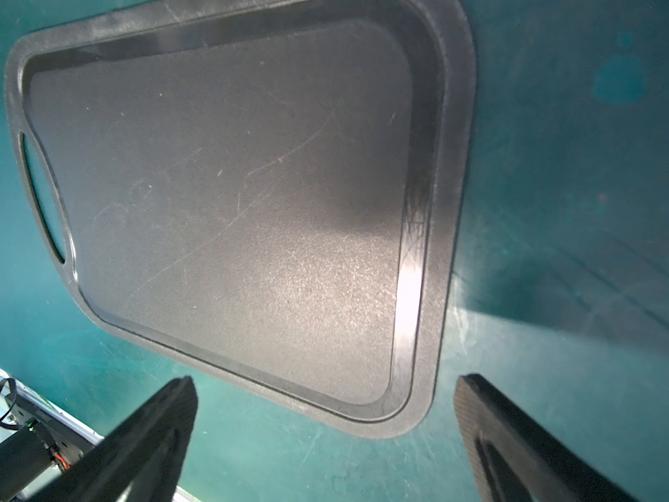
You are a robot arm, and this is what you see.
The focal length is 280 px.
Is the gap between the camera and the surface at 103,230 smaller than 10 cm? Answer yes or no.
no
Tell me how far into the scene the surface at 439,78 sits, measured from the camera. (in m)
Roughly 0.098 m from the viewpoint.
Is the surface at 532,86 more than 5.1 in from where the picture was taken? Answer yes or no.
no
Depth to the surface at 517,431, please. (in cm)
Somewhere near 7.1 cm.
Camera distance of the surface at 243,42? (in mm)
Looks like 116 mm.
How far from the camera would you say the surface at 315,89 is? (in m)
Around 0.112 m.
